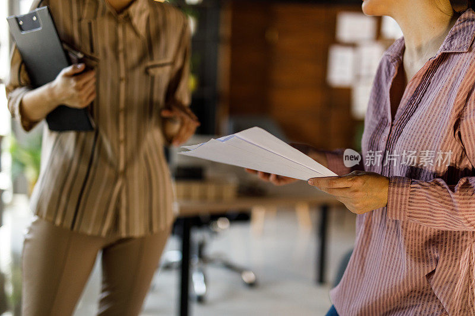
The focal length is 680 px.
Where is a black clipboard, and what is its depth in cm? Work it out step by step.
Position in the image: (47, 63)
Edges: (27, 13), (74, 130)
Size in pixels = sqrt((74 - 27)**2 + (130 - 13)**2) = 126 px
Actual size ~ 30.0 cm
Depth = focal length * actual size / size in pixels = 680 * 30.0 / 126 = 161.9 cm
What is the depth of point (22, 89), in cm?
166.6
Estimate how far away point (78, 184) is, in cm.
170.2
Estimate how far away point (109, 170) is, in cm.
173.6
